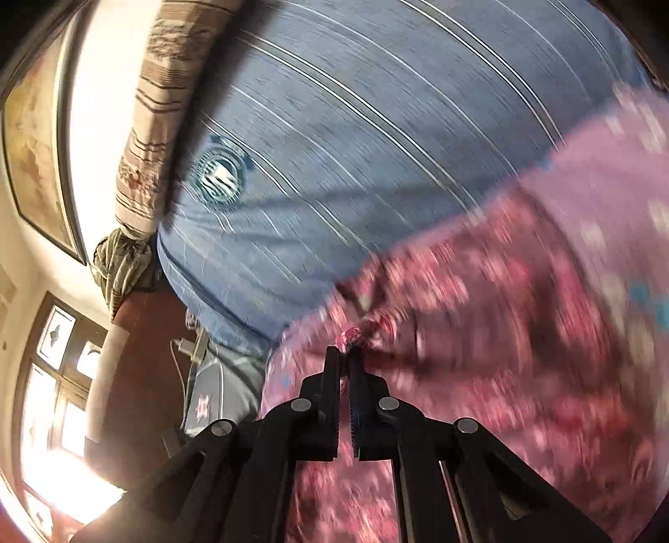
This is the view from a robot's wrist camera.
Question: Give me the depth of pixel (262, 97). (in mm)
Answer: About 280 mm

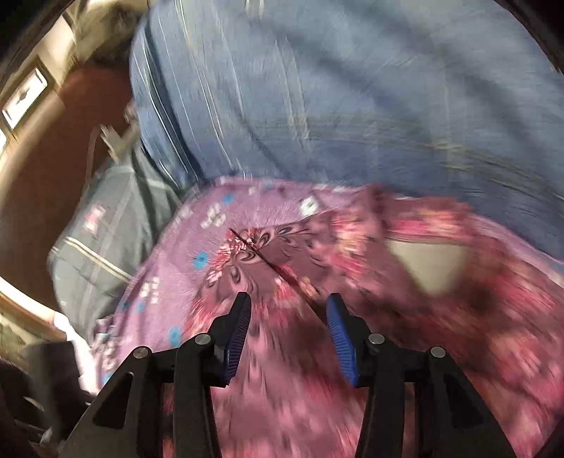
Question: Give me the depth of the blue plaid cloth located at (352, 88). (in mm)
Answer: About 162 mm

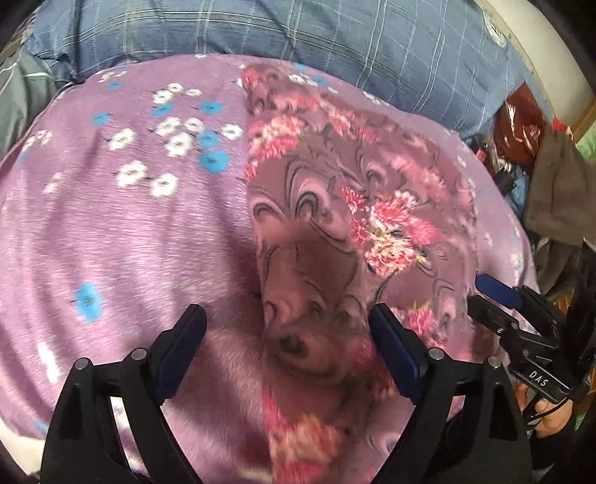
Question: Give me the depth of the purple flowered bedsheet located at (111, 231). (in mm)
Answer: About 105 mm

